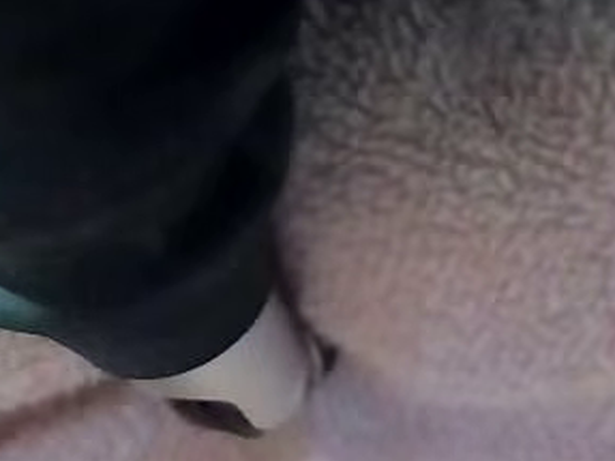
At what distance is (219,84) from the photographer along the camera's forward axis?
0.064m

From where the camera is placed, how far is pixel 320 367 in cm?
9.6

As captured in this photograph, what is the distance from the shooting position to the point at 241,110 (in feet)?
0.228

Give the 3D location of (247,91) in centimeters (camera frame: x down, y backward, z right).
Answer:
(-1.4, -6.8, -0.6)

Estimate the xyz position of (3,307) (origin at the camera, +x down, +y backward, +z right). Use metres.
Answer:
(0.008, -0.075, -0.032)

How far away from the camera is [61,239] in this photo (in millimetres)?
68

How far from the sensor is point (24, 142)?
58 mm

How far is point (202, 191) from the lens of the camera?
0.072 metres

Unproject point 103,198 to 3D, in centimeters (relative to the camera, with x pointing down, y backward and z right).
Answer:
(-0.3, -6.5, -1.9)

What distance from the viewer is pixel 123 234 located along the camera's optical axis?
0.070 m

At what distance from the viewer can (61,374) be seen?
3.60 inches

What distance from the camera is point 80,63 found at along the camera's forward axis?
5.5 cm

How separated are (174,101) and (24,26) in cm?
1.3
